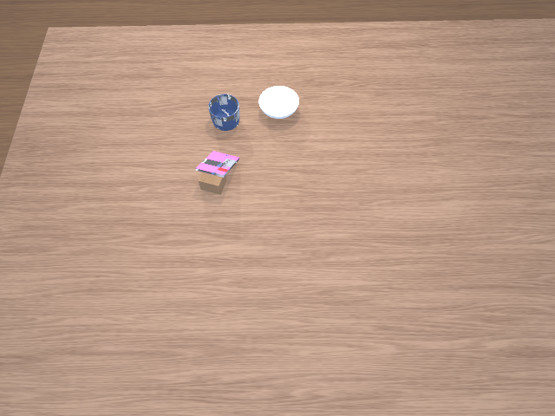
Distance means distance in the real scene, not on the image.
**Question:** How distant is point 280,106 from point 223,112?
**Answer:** 12.8 centimetres.

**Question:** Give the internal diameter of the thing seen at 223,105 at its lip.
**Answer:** 6.2 centimetres.

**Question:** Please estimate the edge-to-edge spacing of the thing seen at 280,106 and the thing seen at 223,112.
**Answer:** 4.4 centimetres.

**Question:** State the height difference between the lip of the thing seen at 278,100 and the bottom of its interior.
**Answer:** 2.6 centimetres.

